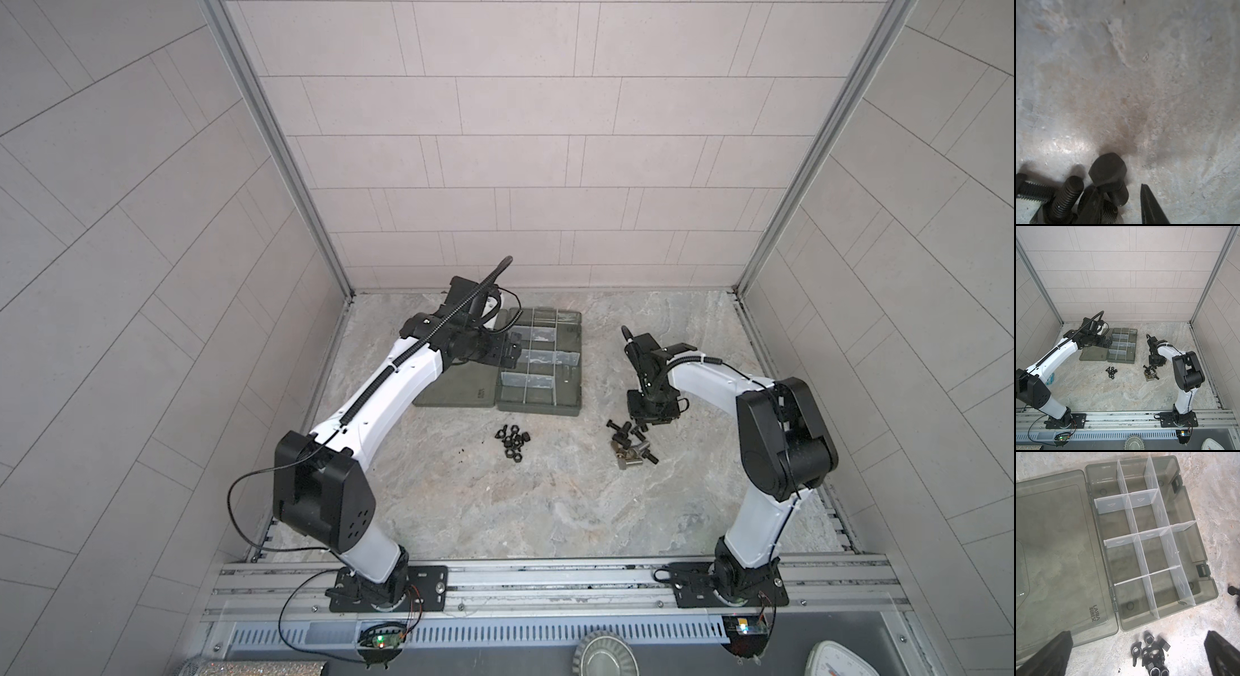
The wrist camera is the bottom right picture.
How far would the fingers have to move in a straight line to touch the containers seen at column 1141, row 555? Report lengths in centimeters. 18.8 cm.
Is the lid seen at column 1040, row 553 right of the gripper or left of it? Left.
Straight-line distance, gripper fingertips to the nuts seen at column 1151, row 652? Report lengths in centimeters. 23.1 cm.
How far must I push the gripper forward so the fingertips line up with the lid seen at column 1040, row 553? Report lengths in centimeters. 18.9 cm.
